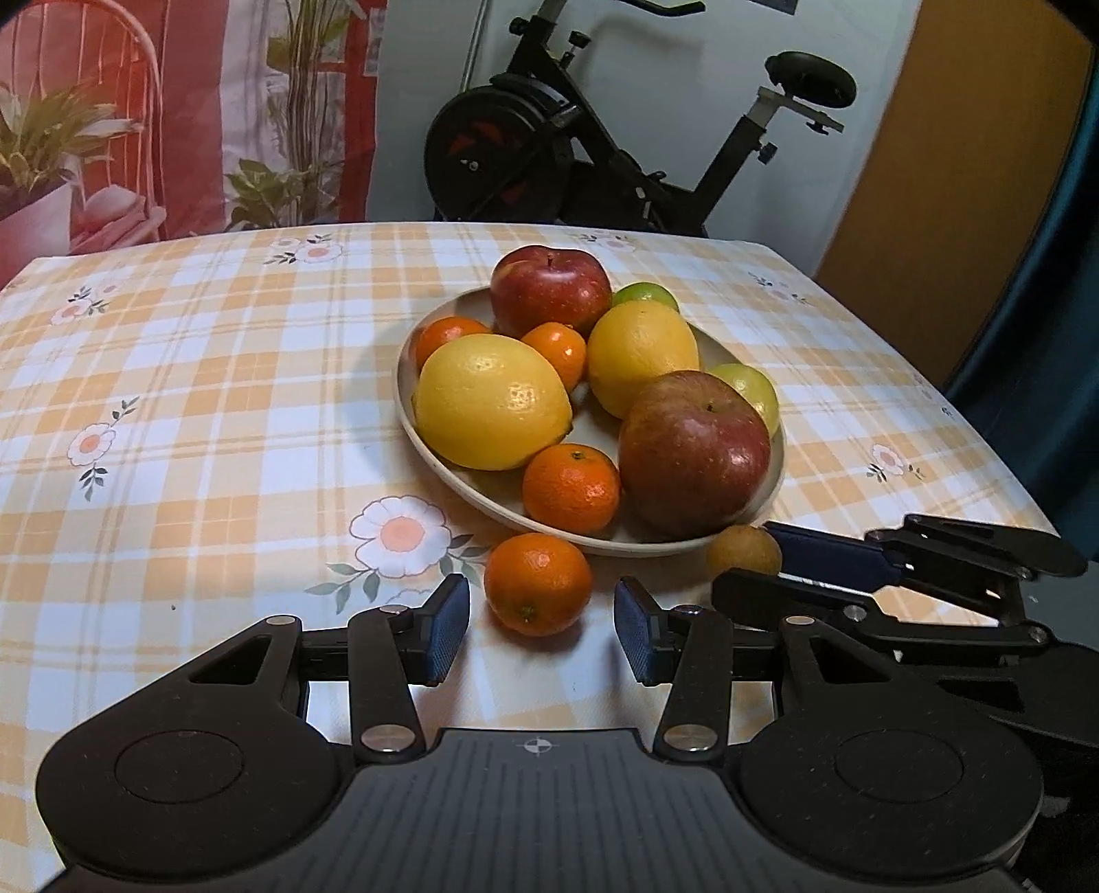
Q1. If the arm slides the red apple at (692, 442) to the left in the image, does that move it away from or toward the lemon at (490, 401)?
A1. toward

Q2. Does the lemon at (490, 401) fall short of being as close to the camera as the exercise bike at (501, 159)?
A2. no

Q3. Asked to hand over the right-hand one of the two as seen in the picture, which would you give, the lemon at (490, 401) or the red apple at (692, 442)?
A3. the red apple

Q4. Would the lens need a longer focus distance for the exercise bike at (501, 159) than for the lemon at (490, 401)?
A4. yes

